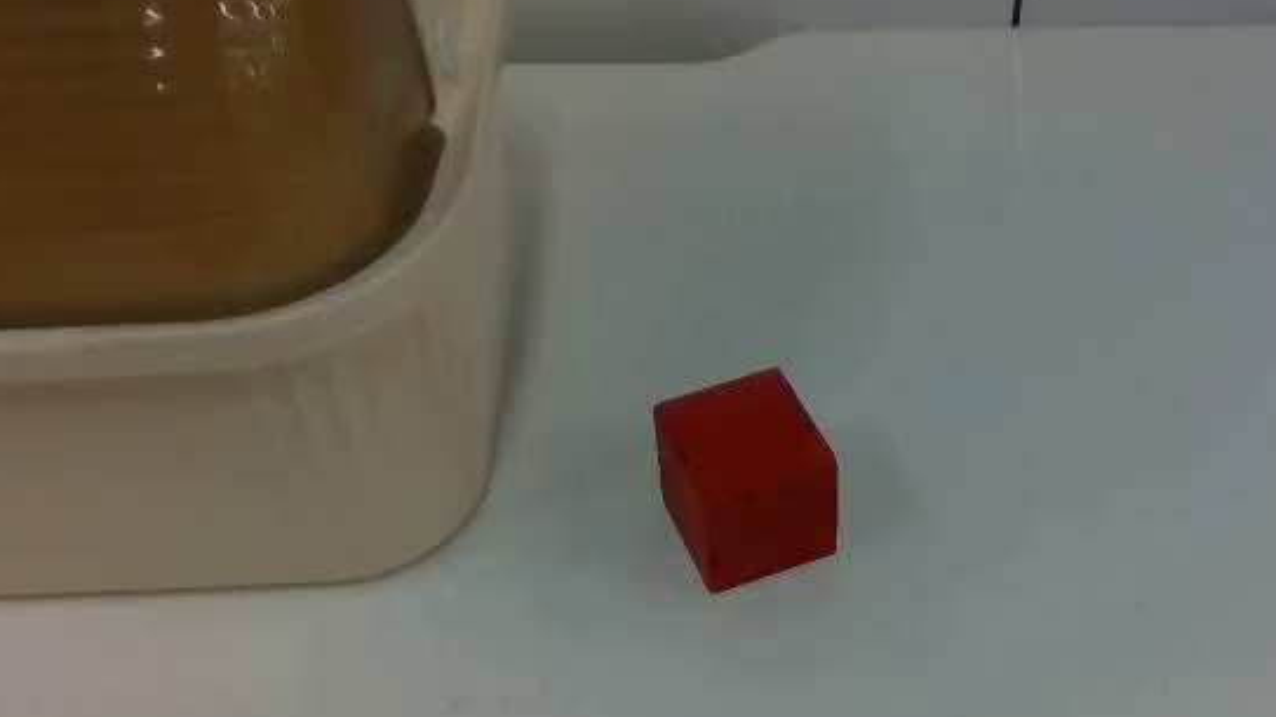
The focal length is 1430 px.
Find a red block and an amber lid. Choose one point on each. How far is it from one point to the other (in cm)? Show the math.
Red block: at (743, 454), depth: about 47.5 cm
Amber lid: at (210, 149), depth: about 38.7 cm
Offset in the image plane: about 16.1 cm
Depth offset = 47.5 - 38.7 = 8.8 cm
Distance = sqrt(offset in the image plane^2 + depth offset^2) = sqrt(16.1^2 + 8.8^2) = 18.3 cm
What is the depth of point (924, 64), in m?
0.714
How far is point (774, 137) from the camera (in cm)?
67.7
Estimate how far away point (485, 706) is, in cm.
47.2
